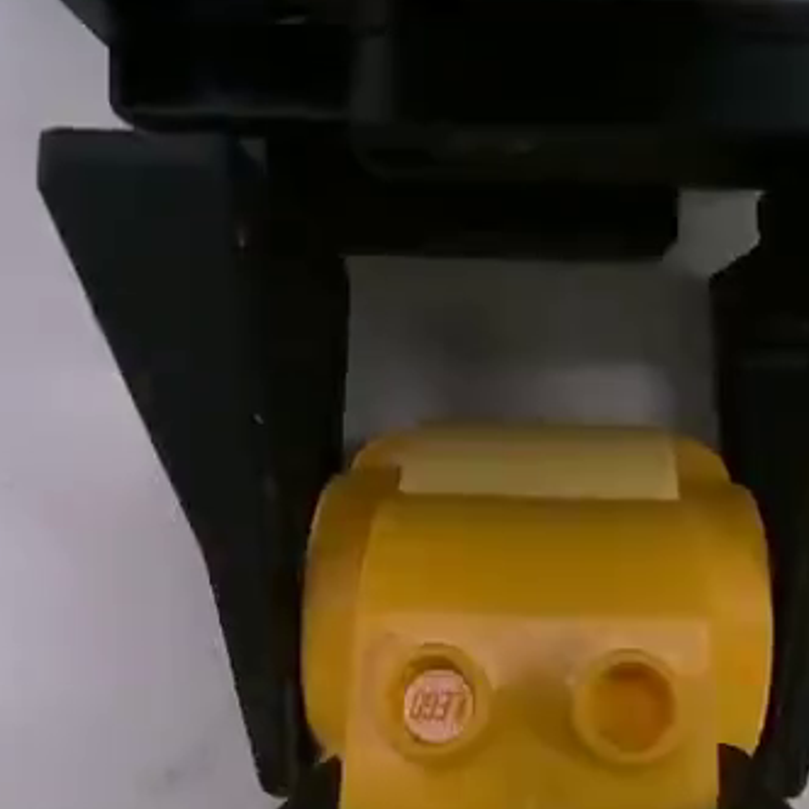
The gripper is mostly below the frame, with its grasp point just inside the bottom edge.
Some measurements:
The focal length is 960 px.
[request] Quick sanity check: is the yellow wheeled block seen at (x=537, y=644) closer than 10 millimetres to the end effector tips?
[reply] No.
